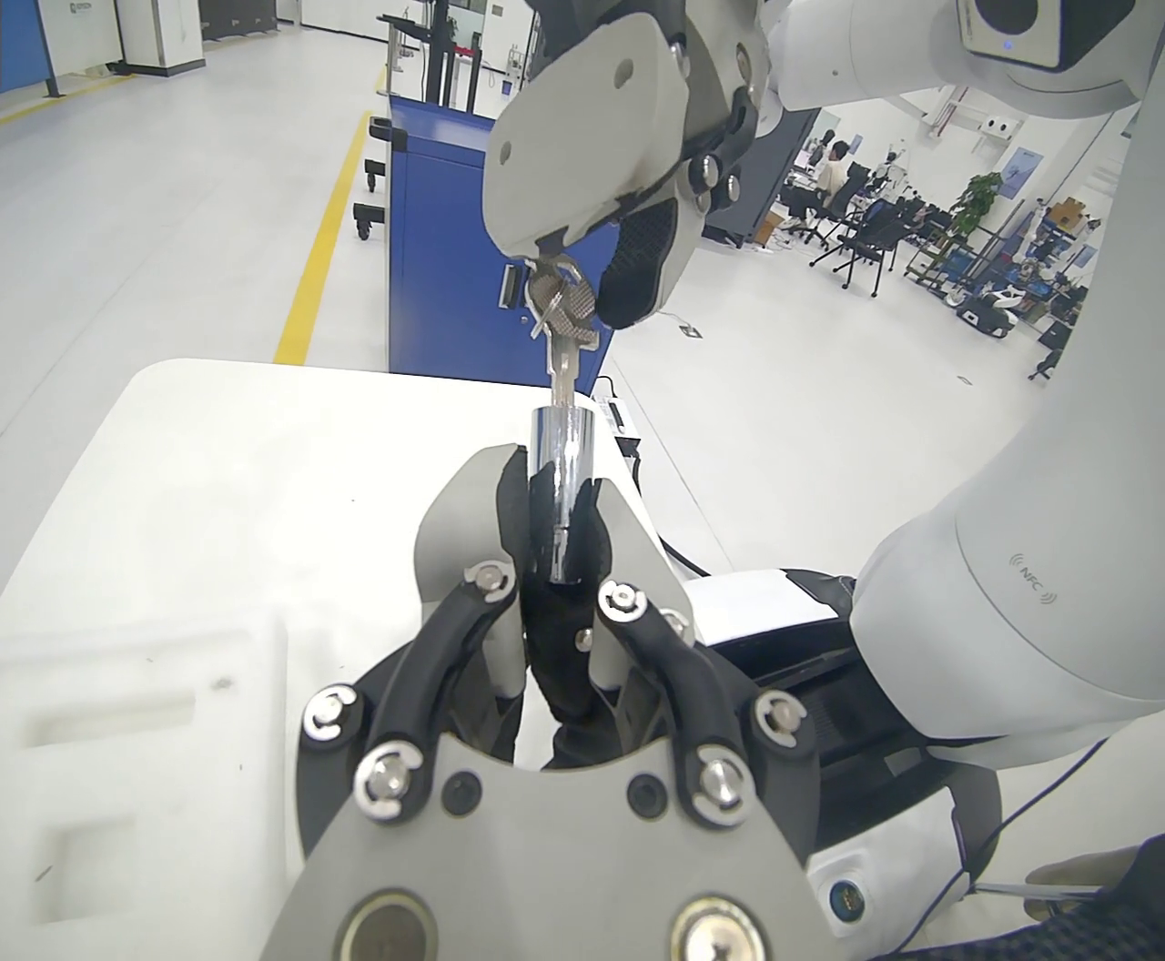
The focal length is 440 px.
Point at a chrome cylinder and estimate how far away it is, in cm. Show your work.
Position in the image: (564, 431)
Edge pixels: (559, 583), (562, 406)
Apparent span = sqrt((562 - 559)^2 + (583 - 406)^2) = 177 px
Actual span: about 4.9 cm
Distance from the camera = focal length * actual span / apparent span = 440 * 4.9 / 177 = 12.2 cm
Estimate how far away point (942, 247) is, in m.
4.977
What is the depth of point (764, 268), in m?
4.106
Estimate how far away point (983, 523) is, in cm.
33.5
